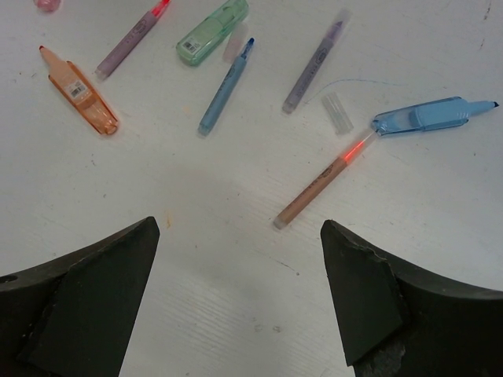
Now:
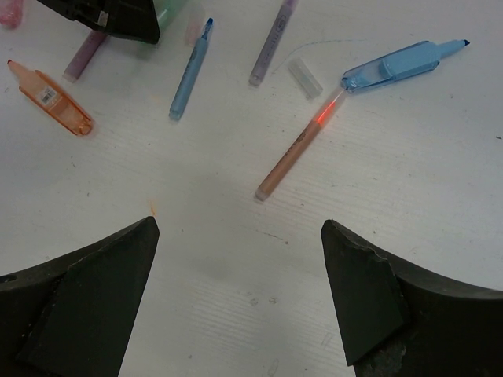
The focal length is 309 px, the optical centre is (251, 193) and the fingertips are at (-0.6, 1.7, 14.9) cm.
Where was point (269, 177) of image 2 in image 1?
[290, 206]
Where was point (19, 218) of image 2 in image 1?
[29, 210]
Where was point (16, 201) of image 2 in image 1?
[29, 191]
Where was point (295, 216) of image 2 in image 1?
[310, 248]
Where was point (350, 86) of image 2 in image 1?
[381, 129]
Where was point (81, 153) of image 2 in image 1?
[102, 153]
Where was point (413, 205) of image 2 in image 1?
[424, 254]
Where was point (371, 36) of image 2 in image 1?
[406, 82]
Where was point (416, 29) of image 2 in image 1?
[450, 83]
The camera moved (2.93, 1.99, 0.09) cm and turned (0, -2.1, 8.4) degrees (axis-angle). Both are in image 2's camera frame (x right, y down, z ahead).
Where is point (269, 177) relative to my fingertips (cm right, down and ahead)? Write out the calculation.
Same point in image 1: (290, 206)
Lens distortion: small
Corrected for the turn = (290, 206) rotated by (0, 2.1, -8.4) degrees = (303, 199)
Shift in x = 303 - 269 = 34 px
Pixels from centre = 303 - 251 = 52 px
Depth = (focal length × move right - pixels from centre × move ahead) / shift = (309 × 2.93 - 52 × 0.09) / 34 = (905.37 - 4.68) / 34 = 900.69 / 34 = 26.5 cm
Right of the camera = (x - centre x) × depth / focal length = (269 - 251) × 26.5 / 309 = 1.5 cm
Down from the camera = (y - centre y) × depth / focal length = (177 - 193) × 26.5 / 309 = -1.4 cm
From the fingertips = (right, down, depth) - fingertips = (1.5, -1.4, 26.5) - (-0.6, 1.7, 14.9) = (2.1, -3.1, 11.6) cm
If I closed now, would that point be between the fingertips? no
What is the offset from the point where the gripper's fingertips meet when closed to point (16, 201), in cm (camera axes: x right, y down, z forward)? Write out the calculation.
Same point in image 1: (29, 191)
Lens distortion: small
Corrected for the turn = (29, 191) rotated by (0, 2.1, -8.4) degrees = (48, 222)
Shift in x = 48 - 16 = 32 px
Pixels from centre = 48 - 251 = -203 px
Depth = (focal length × move right - pixels from centre × move ahead) / shift = (309 × 2.93 - (-203) × 0.09) / 32 = (905.37 - (-18.27)) / 32 = 923.64 / 32 = 28.9 cm
Right of the camera ≈ -22.3 cm
Down from the camera ≈ 0.8 cm
From the fingertips = (right, down, depth) - fingertips = (-22.3, 0.8, 28.9) - (-0.6, 1.7, 14.9) = (-21.7, -0.9, 14.0) cm
If I closed now, would that point be between the fingertips? no
